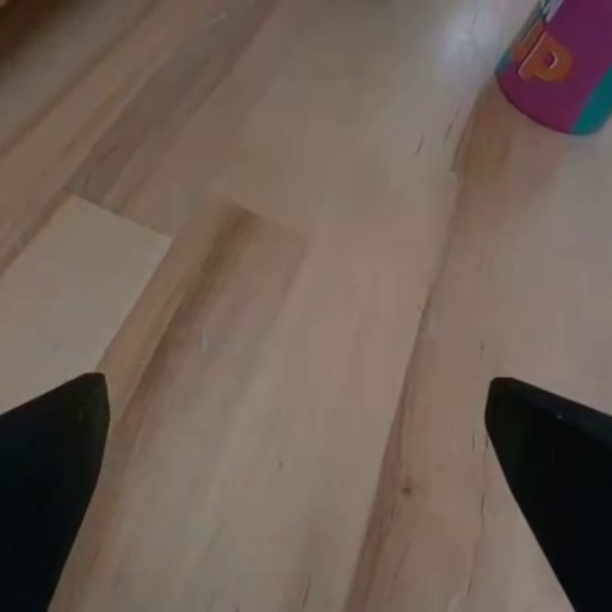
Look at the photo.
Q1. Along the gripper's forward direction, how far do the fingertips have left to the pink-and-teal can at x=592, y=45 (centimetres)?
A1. 16.2 cm along the approach axis.

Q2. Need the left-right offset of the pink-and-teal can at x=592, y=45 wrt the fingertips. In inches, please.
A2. Roughly 5.2 in to the right.

